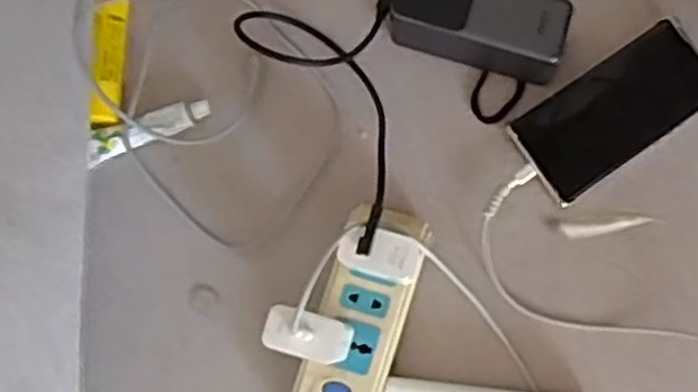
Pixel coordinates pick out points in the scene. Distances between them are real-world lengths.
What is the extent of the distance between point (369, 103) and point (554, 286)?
0.198 m

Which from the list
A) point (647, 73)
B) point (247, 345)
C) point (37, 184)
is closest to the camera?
point (37, 184)

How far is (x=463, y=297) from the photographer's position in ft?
1.950

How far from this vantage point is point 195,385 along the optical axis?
0.608 meters

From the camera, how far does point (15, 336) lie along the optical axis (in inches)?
20.32

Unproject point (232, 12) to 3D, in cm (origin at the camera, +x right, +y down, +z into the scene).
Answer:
(-8.6, -14.0, 64.5)

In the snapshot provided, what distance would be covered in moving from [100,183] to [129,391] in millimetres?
154

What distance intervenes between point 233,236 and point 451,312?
0.556 ft

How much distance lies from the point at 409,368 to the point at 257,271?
0.432 ft

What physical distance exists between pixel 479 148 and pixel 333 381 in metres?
0.202

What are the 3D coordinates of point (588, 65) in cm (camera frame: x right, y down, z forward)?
(18.6, -10.1, 61.3)

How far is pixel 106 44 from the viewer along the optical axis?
632mm

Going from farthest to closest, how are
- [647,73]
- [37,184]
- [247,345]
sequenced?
[647,73]
[247,345]
[37,184]

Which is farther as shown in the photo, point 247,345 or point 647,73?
point 647,73

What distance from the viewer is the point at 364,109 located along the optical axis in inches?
24.65

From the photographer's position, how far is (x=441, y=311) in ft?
1.941

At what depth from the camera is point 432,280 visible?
0.592 meters

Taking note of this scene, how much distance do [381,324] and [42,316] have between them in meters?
0.213

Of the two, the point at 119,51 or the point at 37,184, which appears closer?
the point at 37,184

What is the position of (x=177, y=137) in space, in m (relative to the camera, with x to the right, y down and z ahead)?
(-0.124, -0.043, 0.629)

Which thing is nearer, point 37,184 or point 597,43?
point 37,184

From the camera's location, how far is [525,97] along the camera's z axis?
0.618 m

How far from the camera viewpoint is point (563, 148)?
790 mm
